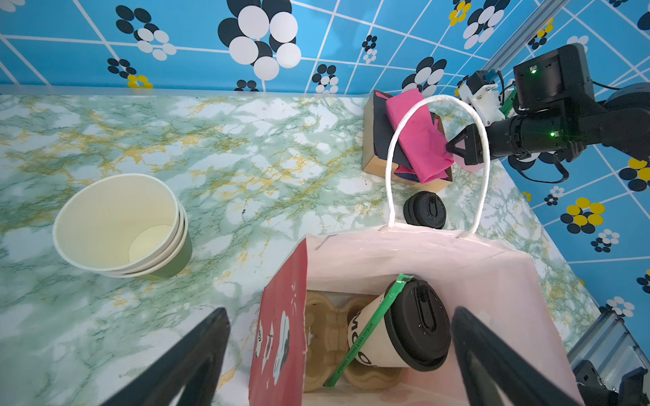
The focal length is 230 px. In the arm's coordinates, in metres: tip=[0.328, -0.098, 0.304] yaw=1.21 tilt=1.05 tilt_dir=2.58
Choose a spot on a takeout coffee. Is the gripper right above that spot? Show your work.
Takeout coffee: pixel (404, 326)
Where the gripper would land: (269, 333)
Error right in the picture: about 0.119 m
Error up in the picture: about 0.003 m
Picture right, in the arm's axes = (cos(yaw), sin(yaw)) = (cos(1.21), sin(1.21)) = (0.353, 0.936)
Picture up, in the arm's axes = (-sin(yaw), cos(yaw)) = (-0.936, 0.353)
Move = error right * picture right + error up * picture up = 0.119 * (0.353, 0.936) + 0.003 * (-0.936, 0.353) = (0.039, 0.112) m
Goal = tip + move = (0.328, -0.098) + (0.039, 0.112) = (0.367, 0.014) m
Length of the move = sqrt(0.039^2 + 0.112^2) = 0.119 m
Lined up (within 0.02 m)? 0.119 >= 0.02, so no
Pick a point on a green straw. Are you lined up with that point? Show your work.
Green straw: pixel (365, 330)
Where the gripper would land: (269, 333)
Error right in the picture: about 0.092 m
Error up in the picture: about 0.000 m
Picture right, in the arm's axes = (cos(yaw), sin(yaw)) = (cos(1.21), sin(1.21)) = (0.353, 0.936)
Picture up, in the arm's axes = (-sin(yaw), cos(yaw)) = (-0.936, 0.353)
Move = error right * picture right + error up * picture up = 0.092 * (0.353, 0.936) + 0.000 * (-0.936, 0.353) = (0.032, 0.086) m
Goal = tip + move = (0.328, -0.098) + (0.032, 0.086) = (0.360, -0.012) m
Length of the move = sqrt(0.032^2 + 0.086^2) = 0.092 m
Lined up (within 0.02 m)? 0.092 >= 0.02, so no
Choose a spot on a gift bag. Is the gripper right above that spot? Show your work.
Gift bag: pixel (404, 252)
Where the gripper would land: (269, 333)
Error right in the picture: about 0.093 m
Error up in the picture: about 0.056 m
Picture right, in the arm's axes = (cos(yaw), sin(yaw)) = (cos(1.21), sin(1.21)) = (0.353, 0.936)
Picture up, in the arm's axes = (-sin(yaw), cos(yaw)) = (-0.936, 0.353)
Move = error right * picture right + error up * picture up = 0.093 * (0.353, 0.936) + 0.056 * (-0.936, 0.353) = (-0.020, 0.107) m
Goal = tip + move = (0.328, -0.098) + (-0.020, 0.107) = (0.308, 0.009) m
Length of the move = sqrt((-0.020)^2 + 0.107^2) = 0.109 m
Lined up (within 0.02 m)? 0.109 >= 0.02, so no
